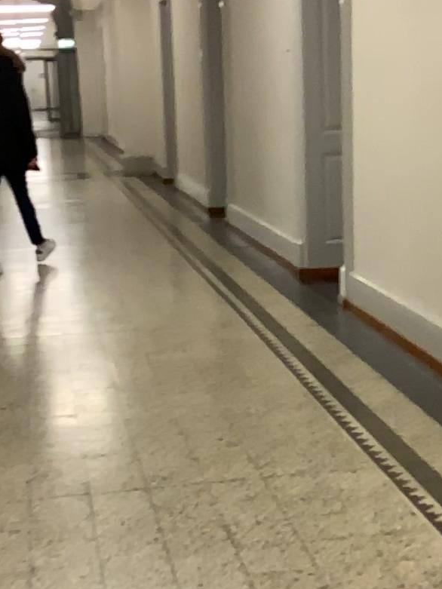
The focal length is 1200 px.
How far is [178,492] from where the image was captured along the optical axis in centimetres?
401

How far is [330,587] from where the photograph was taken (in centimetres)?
322

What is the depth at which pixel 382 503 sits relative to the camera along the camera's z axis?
3838mm

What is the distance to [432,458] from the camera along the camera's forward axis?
14.1 feet
